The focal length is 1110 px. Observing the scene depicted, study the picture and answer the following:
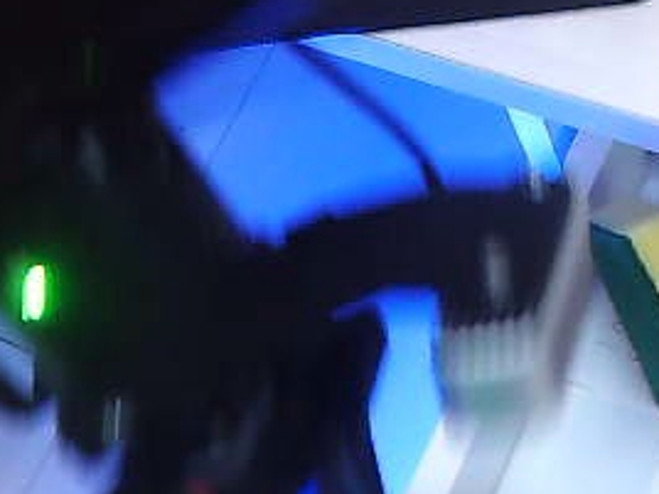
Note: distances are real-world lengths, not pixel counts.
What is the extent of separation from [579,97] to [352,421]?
0.660ft

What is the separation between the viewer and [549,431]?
547 millimetres

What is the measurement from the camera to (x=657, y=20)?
42.6cm

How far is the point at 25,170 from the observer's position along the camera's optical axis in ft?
0.795

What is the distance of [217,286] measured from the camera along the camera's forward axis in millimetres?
253

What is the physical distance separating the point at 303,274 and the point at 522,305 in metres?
0.075

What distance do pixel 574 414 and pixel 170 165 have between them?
340mm

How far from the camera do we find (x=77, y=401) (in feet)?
0.849

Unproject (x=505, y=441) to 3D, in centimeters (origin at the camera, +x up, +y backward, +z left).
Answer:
(-9.5, -53.4, -8.5)

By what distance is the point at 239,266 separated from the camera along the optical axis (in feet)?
0.856

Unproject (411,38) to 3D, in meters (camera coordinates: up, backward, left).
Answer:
(0.085, -0.462, -0.034)

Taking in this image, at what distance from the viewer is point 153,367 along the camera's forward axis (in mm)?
250

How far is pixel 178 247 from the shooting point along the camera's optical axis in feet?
0.822

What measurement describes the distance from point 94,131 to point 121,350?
4.7 cm

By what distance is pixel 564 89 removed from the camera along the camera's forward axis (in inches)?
16.86

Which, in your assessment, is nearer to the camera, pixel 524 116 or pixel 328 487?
pixel 328 487

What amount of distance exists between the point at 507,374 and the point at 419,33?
0.899 ft

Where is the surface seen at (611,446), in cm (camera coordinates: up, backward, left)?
(-9.8, -53.3, -13.8)

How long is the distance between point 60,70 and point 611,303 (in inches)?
13.58
